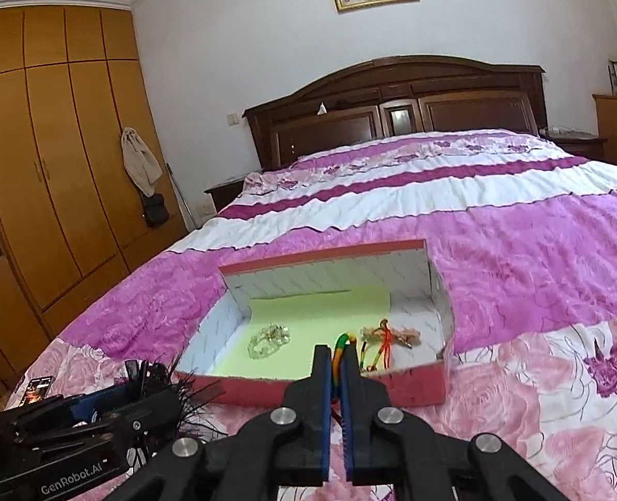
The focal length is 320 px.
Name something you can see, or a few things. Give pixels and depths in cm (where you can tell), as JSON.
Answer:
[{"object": "cord", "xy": [337, 360]}, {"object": "dark wooden headboard", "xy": [399, 112], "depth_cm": 179.5}]

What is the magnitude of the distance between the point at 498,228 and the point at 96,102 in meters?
2.495

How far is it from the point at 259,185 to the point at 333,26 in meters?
1.240

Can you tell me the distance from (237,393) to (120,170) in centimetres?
230.2

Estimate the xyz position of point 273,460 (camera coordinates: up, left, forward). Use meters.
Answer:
(-0.048, 0.009, 0.062)

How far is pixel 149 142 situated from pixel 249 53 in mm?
1066

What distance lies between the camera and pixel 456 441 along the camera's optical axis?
2.47 inches

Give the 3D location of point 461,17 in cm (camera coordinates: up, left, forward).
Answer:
(154.0, -93.5, 147.0)

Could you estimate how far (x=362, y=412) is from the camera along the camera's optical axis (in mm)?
78

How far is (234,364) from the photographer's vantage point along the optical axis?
13.97 inches

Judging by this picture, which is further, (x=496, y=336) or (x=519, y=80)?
(x=519, y=80)

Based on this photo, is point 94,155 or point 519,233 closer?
point 519,233

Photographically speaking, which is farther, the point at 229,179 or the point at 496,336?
the point at 229,179

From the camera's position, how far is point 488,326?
0.929ft

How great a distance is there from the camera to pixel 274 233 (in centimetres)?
78.2

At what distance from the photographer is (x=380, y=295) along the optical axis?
0.378 meters

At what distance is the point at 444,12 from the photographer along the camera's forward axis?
4.881 ft

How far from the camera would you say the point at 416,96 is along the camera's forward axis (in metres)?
1.763
